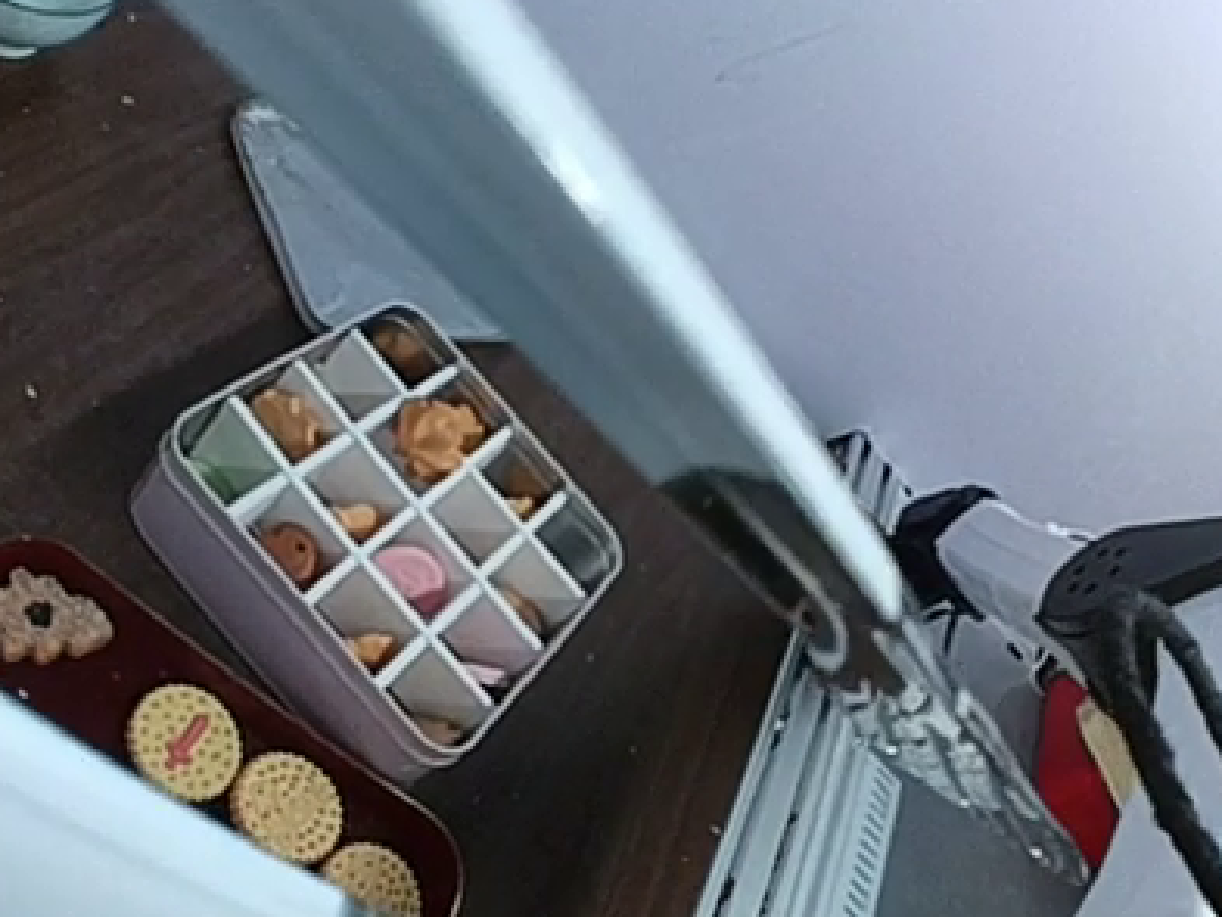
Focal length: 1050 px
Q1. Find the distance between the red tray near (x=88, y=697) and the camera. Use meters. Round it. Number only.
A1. 0.37

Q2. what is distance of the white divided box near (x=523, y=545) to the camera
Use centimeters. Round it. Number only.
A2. 50

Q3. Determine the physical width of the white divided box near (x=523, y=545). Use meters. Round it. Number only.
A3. 0.19

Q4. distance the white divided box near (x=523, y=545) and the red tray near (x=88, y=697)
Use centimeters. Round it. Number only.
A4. 22

